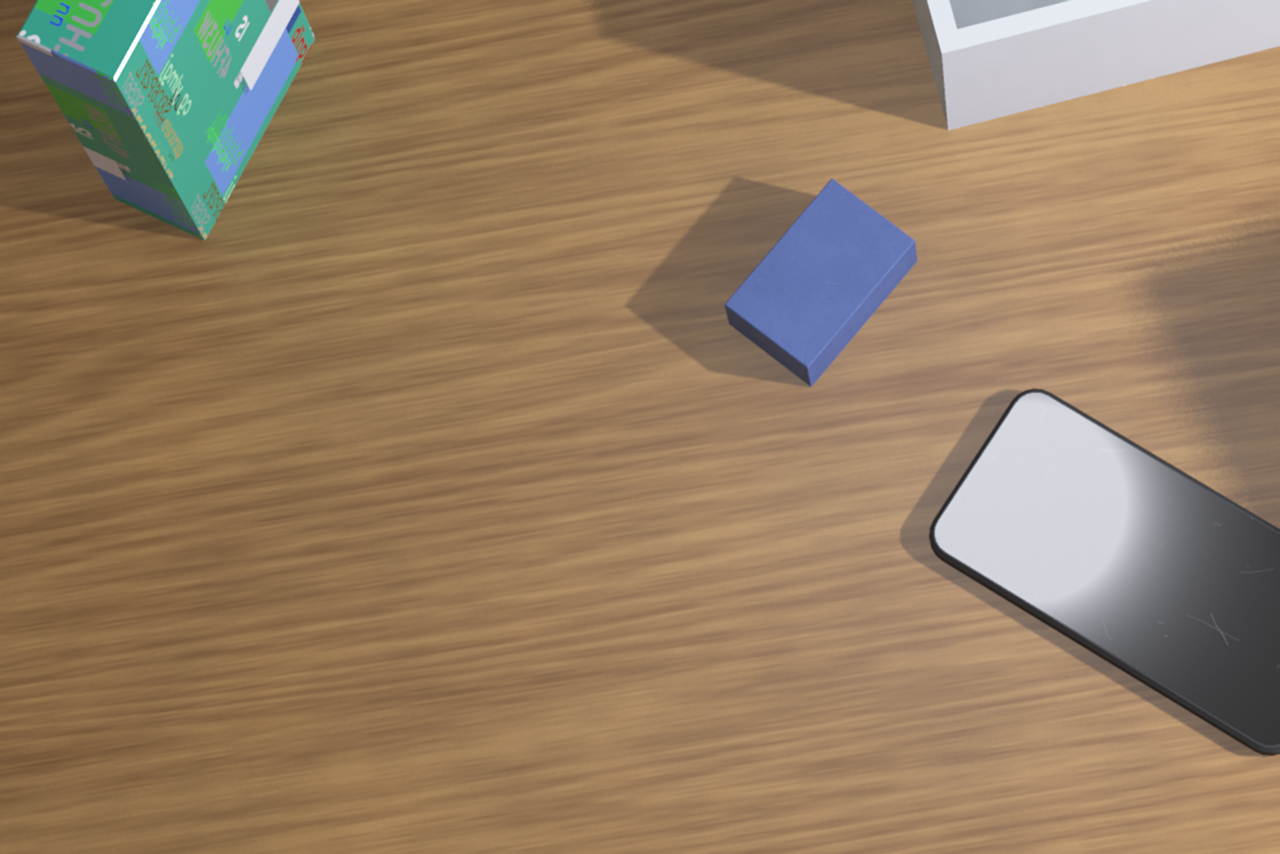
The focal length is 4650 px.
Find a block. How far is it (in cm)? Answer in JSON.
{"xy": [821, 282], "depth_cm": 159.6}
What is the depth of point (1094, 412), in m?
1.598
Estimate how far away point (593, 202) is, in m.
1.636
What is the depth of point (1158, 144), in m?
1.623
